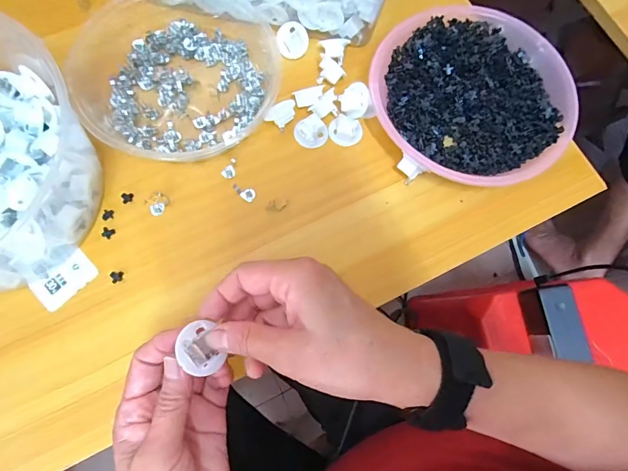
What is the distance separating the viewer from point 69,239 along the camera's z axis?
0.321 m

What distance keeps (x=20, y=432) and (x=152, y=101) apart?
12.13 inches

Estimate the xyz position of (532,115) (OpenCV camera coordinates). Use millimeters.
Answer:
(213, -117, 367)

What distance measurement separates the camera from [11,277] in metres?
0.311

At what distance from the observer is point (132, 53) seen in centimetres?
38.6

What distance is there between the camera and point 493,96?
1.226ft

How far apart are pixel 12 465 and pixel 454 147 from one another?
45.7 cm

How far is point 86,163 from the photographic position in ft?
1.095

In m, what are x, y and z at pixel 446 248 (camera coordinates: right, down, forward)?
(0.122, 0.012, 0.346)

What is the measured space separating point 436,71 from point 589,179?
0.186 metres

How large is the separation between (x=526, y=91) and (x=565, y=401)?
0.962 feet

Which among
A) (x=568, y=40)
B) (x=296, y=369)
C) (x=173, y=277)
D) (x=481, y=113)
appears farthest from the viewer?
(x=568, y=40)

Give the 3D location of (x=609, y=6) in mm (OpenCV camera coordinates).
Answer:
(432, -334, 547)

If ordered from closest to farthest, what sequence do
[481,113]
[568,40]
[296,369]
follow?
[296,369]
[481,113]
[568,40]

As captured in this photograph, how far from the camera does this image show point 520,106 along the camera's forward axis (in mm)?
371

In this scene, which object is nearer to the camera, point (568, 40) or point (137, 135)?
point (137, 135)

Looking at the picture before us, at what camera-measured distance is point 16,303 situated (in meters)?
0.368

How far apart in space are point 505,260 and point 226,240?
2.368 feet

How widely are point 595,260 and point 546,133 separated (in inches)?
19.46

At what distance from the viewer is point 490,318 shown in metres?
0.569

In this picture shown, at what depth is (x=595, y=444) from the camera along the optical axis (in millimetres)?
214

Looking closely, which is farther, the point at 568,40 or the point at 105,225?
the point at 568,40
